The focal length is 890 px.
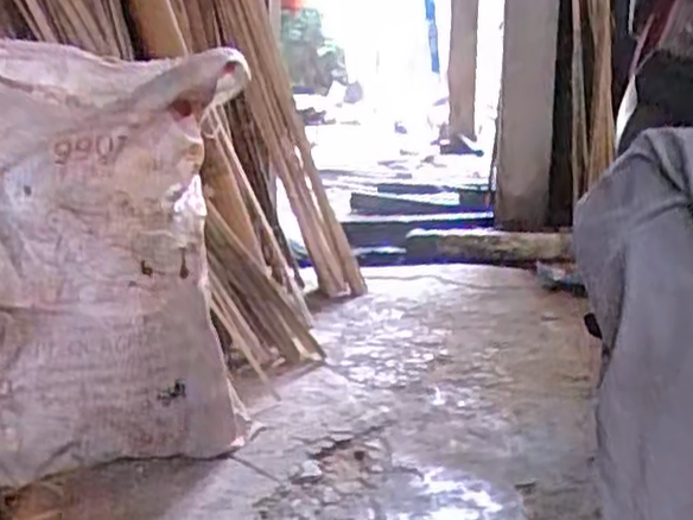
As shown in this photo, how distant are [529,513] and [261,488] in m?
0.421

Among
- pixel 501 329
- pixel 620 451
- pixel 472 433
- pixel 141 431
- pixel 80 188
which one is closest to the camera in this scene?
pixel 620 451

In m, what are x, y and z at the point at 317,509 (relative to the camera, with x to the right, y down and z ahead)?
(-0.044, 0.378, 1.344)

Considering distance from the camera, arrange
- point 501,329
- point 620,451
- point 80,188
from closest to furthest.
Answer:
point 620,451, point 80,188, point 501,329

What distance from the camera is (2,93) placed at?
1.359 m

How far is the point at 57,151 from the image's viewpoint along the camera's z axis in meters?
1.275

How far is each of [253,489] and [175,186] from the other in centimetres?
49.7

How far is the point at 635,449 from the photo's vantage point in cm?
63.0

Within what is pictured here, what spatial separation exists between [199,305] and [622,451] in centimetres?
89.9

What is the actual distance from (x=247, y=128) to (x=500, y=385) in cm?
98.0

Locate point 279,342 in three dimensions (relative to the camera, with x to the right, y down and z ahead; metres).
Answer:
(-0.161, 0.198, 2.135)

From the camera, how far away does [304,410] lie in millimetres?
1746

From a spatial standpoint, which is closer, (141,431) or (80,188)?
(80,188)

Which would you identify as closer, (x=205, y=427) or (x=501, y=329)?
(x=205, y=427)

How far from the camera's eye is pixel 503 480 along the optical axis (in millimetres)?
1417

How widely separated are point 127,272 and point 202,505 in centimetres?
38.0

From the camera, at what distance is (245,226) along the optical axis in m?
2.263

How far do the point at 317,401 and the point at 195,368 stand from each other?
433 millimetres

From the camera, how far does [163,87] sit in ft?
4.300

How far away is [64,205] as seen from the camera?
1.284m

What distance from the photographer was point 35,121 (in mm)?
1288

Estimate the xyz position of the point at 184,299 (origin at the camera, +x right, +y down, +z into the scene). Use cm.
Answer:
(-25.3, 6.2, 138.8)

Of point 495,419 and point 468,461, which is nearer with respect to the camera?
point 468,461
